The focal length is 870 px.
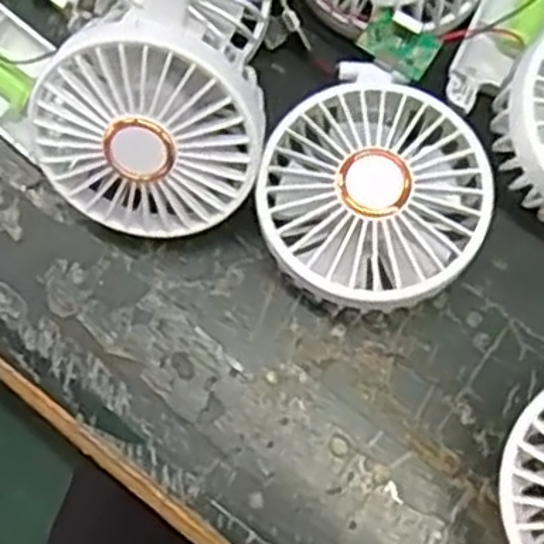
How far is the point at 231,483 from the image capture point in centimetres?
34.3

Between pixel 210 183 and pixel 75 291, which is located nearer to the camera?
pixel 210 183

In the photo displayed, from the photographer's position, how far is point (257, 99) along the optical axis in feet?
1.064

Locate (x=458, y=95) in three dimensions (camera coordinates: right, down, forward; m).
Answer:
(0.078, -0.074, 0.367)

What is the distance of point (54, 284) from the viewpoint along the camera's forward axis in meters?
0.364

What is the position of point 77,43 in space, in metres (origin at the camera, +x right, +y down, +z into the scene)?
(-0.070, -0.082, 0.306)

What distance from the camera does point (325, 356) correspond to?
1.163 feet

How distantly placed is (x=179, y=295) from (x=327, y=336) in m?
0.064

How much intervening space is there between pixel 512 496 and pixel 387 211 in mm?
107

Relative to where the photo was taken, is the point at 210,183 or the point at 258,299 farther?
the point at 258,299

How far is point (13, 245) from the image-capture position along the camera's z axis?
37.1cm

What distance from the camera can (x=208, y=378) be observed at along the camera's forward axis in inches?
13.93

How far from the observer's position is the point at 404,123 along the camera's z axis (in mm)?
339

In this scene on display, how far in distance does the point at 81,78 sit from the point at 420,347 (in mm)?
169

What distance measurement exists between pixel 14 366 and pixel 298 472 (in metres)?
0.123

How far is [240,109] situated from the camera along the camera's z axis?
309 millimetres

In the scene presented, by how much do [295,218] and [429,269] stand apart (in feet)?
0.173

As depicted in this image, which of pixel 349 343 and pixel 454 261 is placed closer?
pixel 454 261

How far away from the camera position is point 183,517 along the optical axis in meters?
0.341

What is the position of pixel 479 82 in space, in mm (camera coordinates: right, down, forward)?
(89, -81, 375)

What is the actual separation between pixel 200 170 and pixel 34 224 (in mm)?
91
